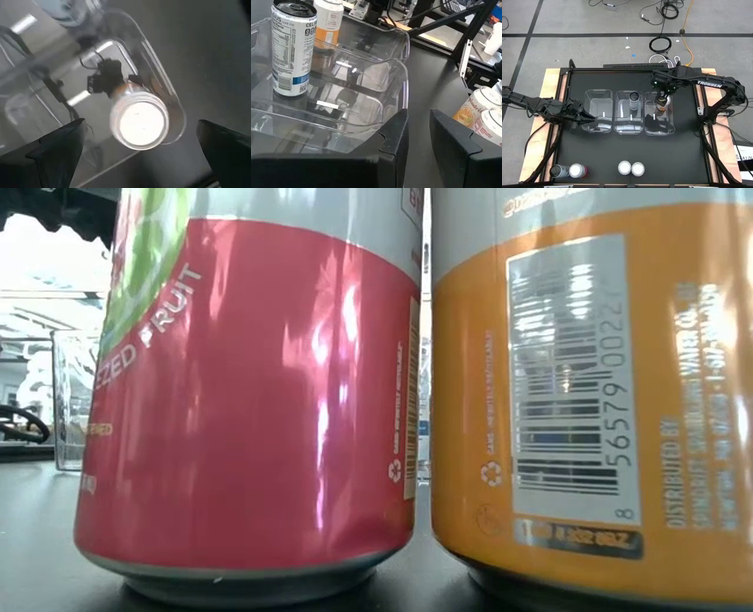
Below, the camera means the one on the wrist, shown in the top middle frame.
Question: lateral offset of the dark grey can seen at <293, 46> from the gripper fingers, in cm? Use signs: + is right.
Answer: -16.7

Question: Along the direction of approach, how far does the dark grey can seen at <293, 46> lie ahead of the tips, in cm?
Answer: 16.9

